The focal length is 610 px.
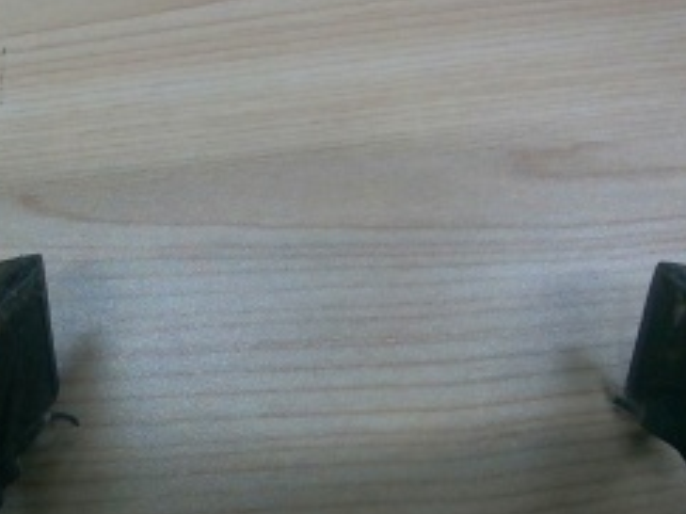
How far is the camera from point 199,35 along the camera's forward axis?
133 mm

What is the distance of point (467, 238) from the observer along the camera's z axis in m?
0.121

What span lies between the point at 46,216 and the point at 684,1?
0.151m

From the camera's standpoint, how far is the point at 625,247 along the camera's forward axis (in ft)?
0.406

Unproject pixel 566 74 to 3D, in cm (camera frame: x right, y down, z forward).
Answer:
(4.8, -4.0, 13.9)

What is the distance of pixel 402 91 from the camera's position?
133 mm

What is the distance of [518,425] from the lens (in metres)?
0.108

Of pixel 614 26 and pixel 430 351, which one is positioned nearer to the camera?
pixel 430 351

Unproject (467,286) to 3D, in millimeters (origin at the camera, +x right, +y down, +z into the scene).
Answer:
(23, 6, 117)

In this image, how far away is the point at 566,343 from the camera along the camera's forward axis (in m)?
0.115

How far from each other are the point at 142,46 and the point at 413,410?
9.3cm

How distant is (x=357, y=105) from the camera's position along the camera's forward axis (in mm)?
130

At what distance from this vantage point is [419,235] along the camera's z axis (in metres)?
0.120

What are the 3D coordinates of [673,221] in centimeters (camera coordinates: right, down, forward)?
(6.5, -0.7, 12.7)

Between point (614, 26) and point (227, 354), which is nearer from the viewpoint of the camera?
point (227, 354)

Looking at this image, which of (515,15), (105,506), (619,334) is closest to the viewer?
(105,506)

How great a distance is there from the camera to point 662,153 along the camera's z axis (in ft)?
0.437

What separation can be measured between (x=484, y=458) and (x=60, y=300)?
0.261 ft

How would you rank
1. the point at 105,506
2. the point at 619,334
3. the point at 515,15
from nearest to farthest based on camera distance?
the point at 105,506 → the point at 619,334 → the point at 515,15

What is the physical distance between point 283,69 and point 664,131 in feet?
0.268

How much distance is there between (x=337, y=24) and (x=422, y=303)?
0.220 feet

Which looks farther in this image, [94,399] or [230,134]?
[230,134]
